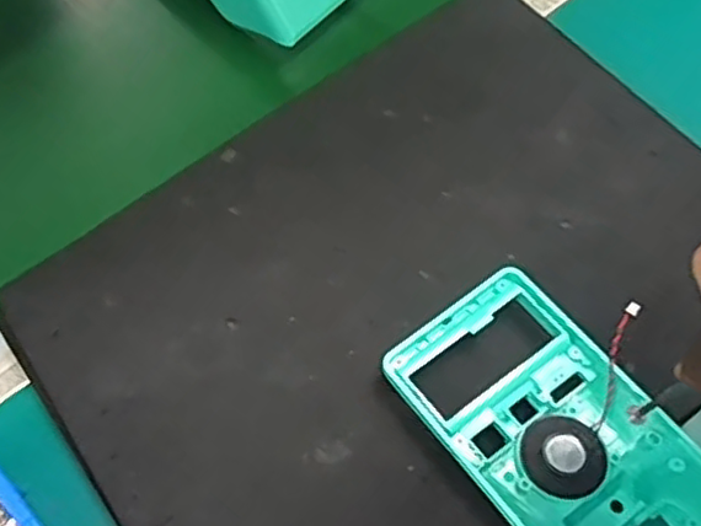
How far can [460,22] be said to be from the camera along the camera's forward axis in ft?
1.457

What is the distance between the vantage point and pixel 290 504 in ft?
1.072

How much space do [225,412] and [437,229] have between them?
0.143m

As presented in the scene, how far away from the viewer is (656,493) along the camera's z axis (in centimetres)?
36.0

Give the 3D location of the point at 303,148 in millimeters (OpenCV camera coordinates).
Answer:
(-27, -63, 409)

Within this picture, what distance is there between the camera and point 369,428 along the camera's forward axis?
0.345m

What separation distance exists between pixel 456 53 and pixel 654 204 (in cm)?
13.3

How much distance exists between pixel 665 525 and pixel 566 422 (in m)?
0.073

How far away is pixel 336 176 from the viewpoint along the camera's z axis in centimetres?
40.1

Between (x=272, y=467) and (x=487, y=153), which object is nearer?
(x=272, y=467)

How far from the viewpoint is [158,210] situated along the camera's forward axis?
0.386 m

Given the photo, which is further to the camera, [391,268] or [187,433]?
[391,268]

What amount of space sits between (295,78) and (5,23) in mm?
227

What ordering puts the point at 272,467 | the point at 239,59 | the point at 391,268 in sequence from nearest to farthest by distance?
the point at 272,467, the point at 391,268, the point at 239,59

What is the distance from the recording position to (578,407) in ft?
1.139

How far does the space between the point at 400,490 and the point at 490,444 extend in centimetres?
4.4

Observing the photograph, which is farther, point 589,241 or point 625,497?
point 589,241

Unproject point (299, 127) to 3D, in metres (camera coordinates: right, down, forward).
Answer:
(-0.030, -0.075, 0.414)

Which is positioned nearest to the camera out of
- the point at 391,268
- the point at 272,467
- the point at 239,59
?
the point at 272,467

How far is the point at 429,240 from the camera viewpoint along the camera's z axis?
387 millimetres

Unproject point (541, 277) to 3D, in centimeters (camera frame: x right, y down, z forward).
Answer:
(9.0, 0.7, 37.7)

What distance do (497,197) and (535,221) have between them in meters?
0.023

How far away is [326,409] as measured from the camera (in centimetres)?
34.5
